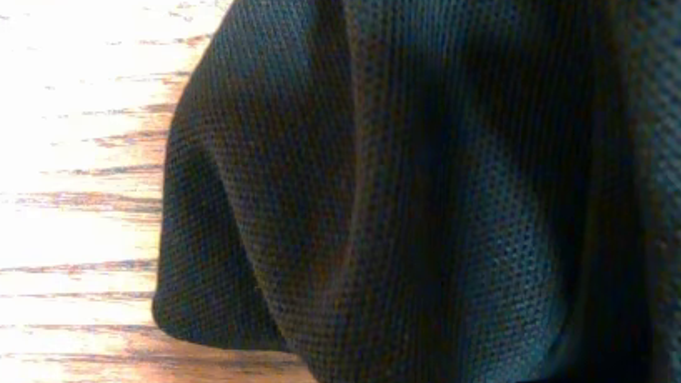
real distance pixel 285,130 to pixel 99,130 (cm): 3.5
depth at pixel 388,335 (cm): 7.6
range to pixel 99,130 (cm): 9.9
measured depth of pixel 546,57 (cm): 7.4
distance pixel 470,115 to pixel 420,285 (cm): 2.6
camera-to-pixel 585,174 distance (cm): 7.4
